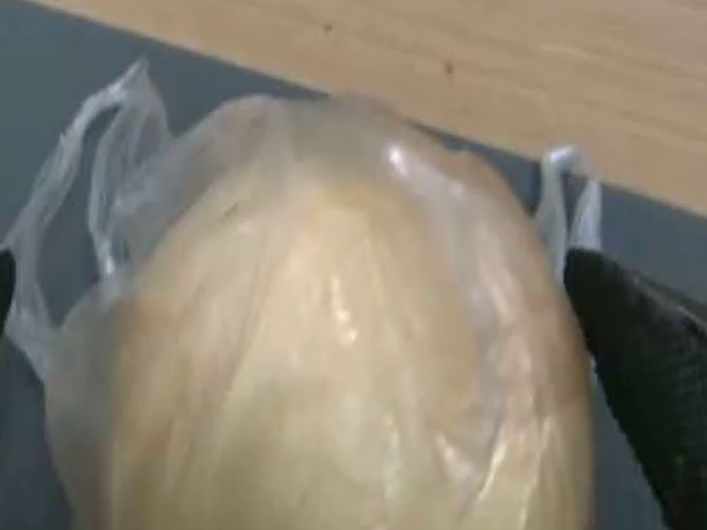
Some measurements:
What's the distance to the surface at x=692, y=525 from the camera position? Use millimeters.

103 millimeters or so.

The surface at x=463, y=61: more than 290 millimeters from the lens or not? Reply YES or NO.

NO

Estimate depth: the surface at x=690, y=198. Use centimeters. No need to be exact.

Its depth is about 20 centimeters.

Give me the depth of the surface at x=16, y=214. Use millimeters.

The depth is 167 millimeters.

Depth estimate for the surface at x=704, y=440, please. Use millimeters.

I'd say 100 millimeters.

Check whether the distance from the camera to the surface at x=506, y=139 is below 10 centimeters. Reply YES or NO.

NO

